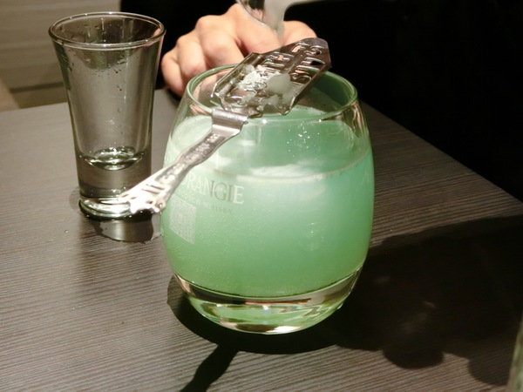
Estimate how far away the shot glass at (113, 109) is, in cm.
44.8
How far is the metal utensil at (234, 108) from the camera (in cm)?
33.3
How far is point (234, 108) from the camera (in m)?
0.33
